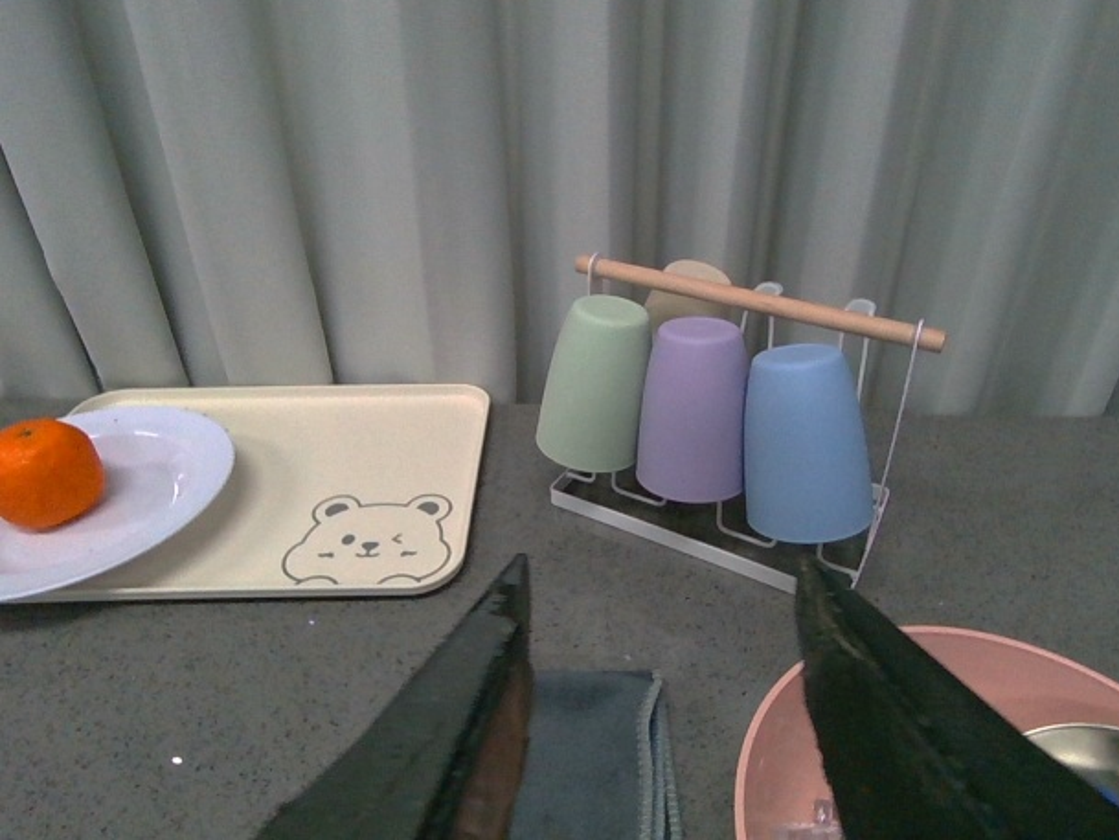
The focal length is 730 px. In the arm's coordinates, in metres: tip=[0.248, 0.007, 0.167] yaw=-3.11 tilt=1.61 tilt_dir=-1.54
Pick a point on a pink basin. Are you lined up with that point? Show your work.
Pink basin: at (783, 767)
Going straight down, the gripper lands: below the image
Offset right in the image ≈ 0.072 m
Offset up in the image ≈ 0.127 m
Image right, in the arm's axes = (cos(yaw), sin(yaw)) = (cos(-3.11), sin(-3.11)) = (-1.000, -0.032)
Image up, in the arm's axes = (-sin(yaw), cos(yaw)) = (0.032, -1.000)
Move = offset right * image right + offset up * image up = 0.072 * (-1.000, -0.032) + 0.127 * (0.032, -1.000) = (-0.068, -0.129) m
Target = tip + move = (0.248, 0.007) + (-0.068, -0.129) = (0.180, -0.122) m
Distance to move = sqrt((-0.068)^2 + (-0.129)^2) = 0.146 m
Lined up (within 0.02 m)? 0.146 >= 0.02, so no
